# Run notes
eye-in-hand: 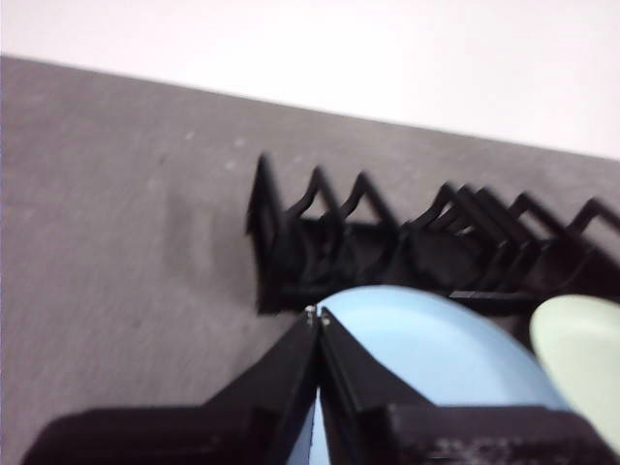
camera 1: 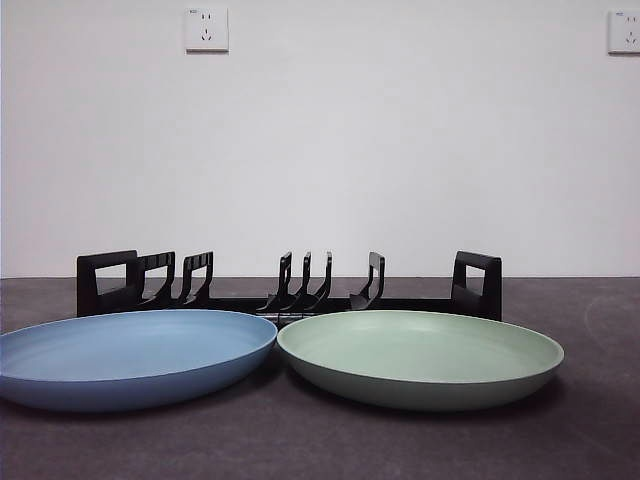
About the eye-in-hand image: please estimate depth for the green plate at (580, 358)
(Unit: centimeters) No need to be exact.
39
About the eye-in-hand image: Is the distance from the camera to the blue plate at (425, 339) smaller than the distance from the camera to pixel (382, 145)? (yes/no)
yes
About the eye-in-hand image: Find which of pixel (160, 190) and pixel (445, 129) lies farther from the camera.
pixel (445, 129)
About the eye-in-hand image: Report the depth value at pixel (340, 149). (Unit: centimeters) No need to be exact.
67
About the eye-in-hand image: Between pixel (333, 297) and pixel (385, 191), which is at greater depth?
pixel (385, 191)
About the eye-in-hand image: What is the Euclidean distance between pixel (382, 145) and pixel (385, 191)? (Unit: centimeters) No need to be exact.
17
